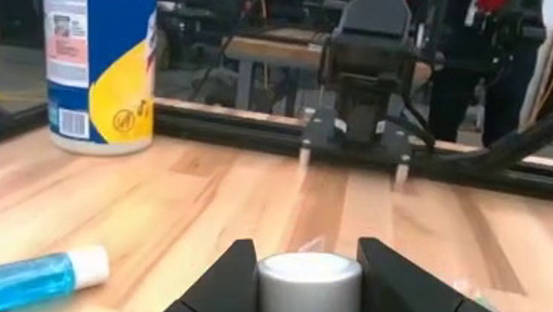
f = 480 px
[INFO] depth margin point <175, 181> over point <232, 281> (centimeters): 36
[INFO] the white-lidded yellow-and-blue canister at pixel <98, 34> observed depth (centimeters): 44
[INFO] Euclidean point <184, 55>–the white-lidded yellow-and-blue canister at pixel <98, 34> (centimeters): 440
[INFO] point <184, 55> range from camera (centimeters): 470
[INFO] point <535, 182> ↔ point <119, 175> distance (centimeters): 43
